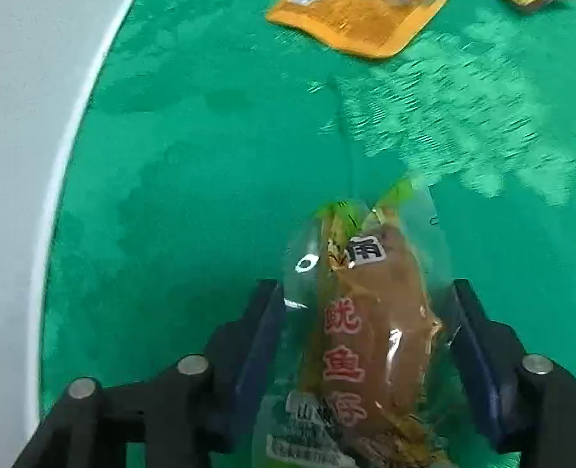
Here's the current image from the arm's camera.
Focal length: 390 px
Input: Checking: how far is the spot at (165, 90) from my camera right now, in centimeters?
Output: It's roughly 18.6 cm from the lens.
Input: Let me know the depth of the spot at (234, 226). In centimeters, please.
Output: The depth is 14.8 cm.
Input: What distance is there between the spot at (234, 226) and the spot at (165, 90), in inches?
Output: That's roughly 3.6 in.
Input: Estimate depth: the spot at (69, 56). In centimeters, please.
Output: Approximately 17.6 cm.
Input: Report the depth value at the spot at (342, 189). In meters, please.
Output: The spot at (342, 189) sits about 0.148 m away.
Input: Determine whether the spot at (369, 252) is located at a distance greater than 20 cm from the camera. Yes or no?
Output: No.
